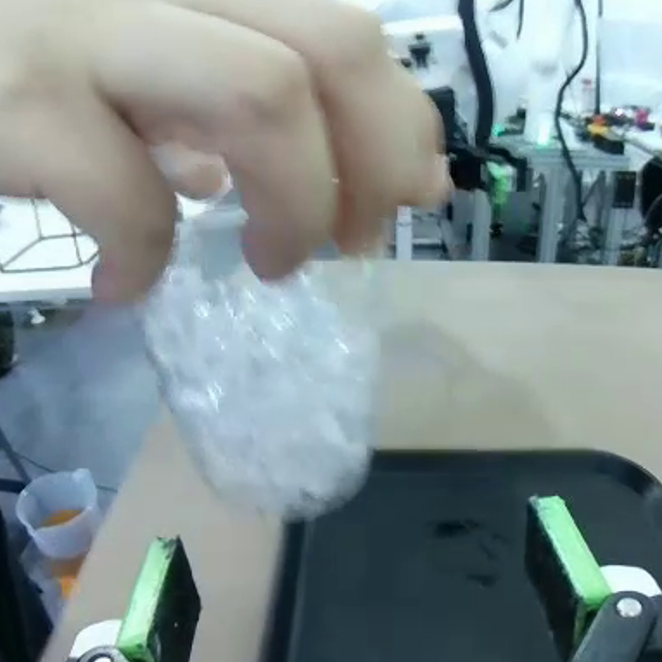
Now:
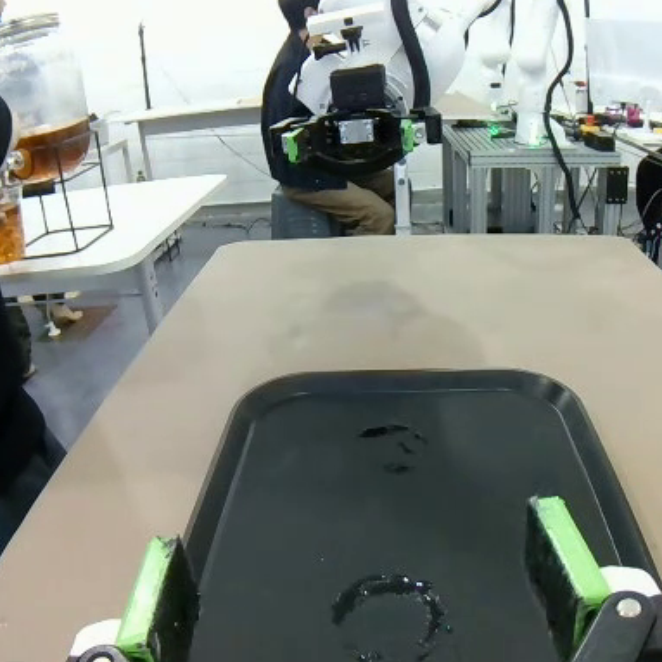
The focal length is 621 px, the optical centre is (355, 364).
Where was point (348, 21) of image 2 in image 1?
[418, 37]
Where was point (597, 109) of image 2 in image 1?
[603, 109]
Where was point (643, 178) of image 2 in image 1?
[648, 181]
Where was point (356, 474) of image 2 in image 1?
[438, 587]
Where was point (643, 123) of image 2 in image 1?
[654, 127]
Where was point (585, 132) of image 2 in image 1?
[593, 133]
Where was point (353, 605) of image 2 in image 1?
out of view
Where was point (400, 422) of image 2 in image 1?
[477, 517]
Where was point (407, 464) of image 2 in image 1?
[492, 573]
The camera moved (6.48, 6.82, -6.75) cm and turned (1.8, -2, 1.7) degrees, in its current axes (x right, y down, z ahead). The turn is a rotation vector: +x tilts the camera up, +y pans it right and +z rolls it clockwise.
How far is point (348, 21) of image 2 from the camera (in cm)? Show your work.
Match in image 1: (418, 37)
Lens distortion: too large to triangulate
Depth ~ 53.9 cm
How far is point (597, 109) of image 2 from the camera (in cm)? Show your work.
Match in image 1: (603, 109)
Lens distortion: too large to triangulate
Depth ~ 248.3 cm
